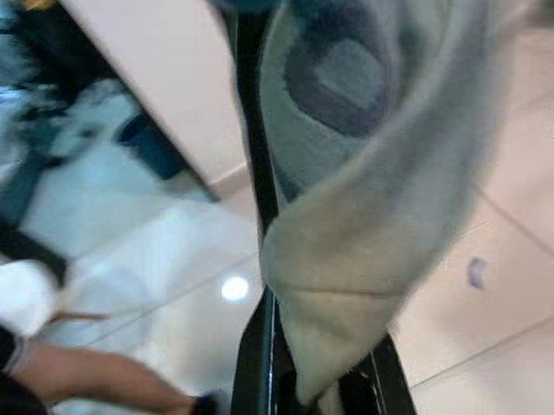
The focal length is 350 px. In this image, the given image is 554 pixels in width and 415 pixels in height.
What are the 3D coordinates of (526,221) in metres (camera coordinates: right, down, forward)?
(0.622, 0.043, 0.856)

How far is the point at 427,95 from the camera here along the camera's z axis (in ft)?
0.20

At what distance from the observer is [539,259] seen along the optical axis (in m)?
0.80

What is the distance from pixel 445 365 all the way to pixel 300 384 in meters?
0.84

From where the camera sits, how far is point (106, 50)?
37.79 inches

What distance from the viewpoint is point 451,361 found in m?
0.75

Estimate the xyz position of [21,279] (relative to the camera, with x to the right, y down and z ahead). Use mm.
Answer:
(-673, 200, 923)

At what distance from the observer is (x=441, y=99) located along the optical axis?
0.06 metres

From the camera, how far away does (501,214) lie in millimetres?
890

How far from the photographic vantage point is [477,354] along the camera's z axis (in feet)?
2.45

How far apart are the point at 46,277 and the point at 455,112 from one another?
1.07 meters

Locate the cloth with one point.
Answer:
[381,216]

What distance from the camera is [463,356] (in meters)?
0.75
